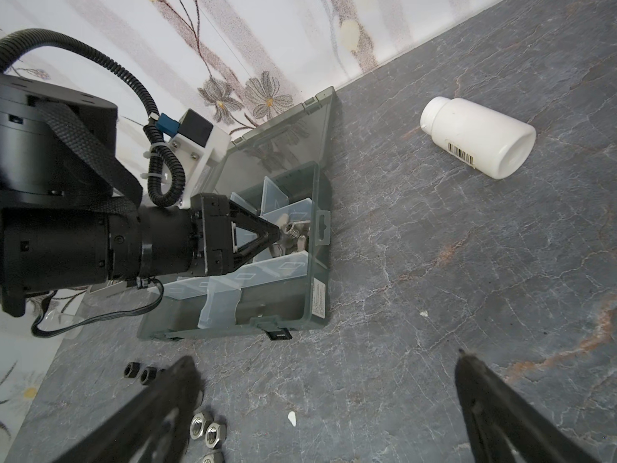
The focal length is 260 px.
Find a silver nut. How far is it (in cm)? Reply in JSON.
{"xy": [217, 430], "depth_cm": 28.8}
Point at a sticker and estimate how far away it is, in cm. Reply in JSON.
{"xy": [320, 288], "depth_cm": 28.5}
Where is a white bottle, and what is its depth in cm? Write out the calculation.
Pixel: (487, 139)
Opposite edges: (421, 115), (526, 157)
Span in pixels = sqrt((526 - 421)^2 + (157 - 115)^2) = 113 px
Actual span ≈ 10.9 cm
Distance from the camera = focal length * actual span / span in pixels = 260 * 10.9 / 113 = 25.1 cm
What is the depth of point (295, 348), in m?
0.29
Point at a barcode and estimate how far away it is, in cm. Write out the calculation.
Pixel: (456, 151)
Opposite edges: (448, 146), (473, 161)
Span in pixels = sqrt((473 - 448)^2 + (161 - 146)^2) = 29 px
Actual span ≈ 2.9 cm
Distance from the camera = focal length * actual span / span in pixels = 260 * 2.9 / 29 = 26.0 cm
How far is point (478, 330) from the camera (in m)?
0.21
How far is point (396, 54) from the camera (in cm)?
47.4
